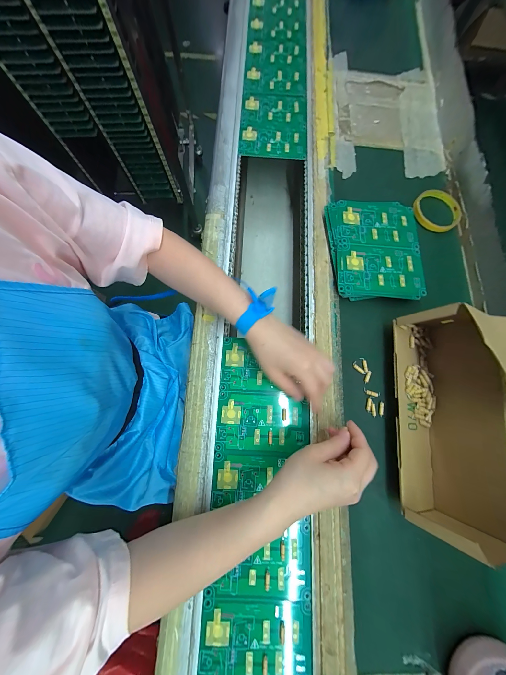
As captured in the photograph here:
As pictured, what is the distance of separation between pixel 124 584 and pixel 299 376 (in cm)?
27.2

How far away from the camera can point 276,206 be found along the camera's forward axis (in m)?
0.542

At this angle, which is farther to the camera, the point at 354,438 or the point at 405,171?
the point at 405,171

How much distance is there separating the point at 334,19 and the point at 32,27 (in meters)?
0.760

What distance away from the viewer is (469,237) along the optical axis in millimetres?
371

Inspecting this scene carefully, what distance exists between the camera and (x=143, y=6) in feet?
2.505

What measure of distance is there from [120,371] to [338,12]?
1.037 m

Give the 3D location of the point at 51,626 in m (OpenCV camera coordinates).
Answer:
(-0.159, 0.227, 0.170)

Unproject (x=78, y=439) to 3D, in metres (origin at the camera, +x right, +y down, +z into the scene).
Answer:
(-0.173, 0.101, 0.214)

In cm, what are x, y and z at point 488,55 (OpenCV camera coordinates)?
(134.6, -161.4, 123.8)

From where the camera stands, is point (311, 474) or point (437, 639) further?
point (437, 639)

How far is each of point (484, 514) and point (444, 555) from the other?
94 millimetres

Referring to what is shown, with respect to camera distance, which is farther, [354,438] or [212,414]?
[212,414]

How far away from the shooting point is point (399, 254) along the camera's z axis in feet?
1.171

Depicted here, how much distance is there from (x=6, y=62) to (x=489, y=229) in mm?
1162

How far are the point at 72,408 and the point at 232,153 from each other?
0.512 metres

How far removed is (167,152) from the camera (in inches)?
32.49

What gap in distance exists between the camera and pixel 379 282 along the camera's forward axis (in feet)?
1.134

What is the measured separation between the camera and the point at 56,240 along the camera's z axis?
0.198 metres

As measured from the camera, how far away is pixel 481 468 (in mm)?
268

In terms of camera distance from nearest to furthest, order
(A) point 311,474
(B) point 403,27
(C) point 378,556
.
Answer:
1. (A) point 311,474
2. (C) point 378,556
3. (B) point 403,27

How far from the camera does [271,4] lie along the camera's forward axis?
56.5 centimetres

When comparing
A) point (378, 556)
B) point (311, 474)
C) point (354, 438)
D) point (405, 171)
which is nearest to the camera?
point (311, 474)
